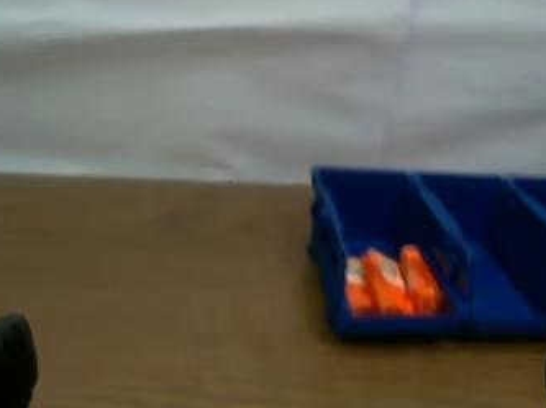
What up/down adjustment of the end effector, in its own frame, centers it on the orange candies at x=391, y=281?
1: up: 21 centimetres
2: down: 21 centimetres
2
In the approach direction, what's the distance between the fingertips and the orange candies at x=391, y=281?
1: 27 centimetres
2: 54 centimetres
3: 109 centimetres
1
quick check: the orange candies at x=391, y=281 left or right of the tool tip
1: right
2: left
1
